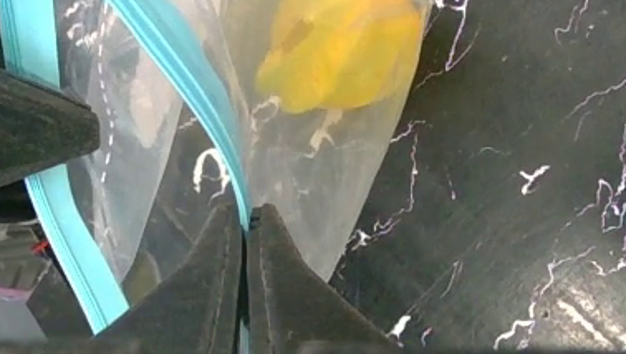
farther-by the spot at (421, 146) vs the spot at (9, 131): 7.3 inches
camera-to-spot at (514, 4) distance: 12.8 inches
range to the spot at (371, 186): 14.0 inches
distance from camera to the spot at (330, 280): 14.5 inches
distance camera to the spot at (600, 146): 12.1 inches
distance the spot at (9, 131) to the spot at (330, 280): 9.1 inches
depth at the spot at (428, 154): 13.5 inches
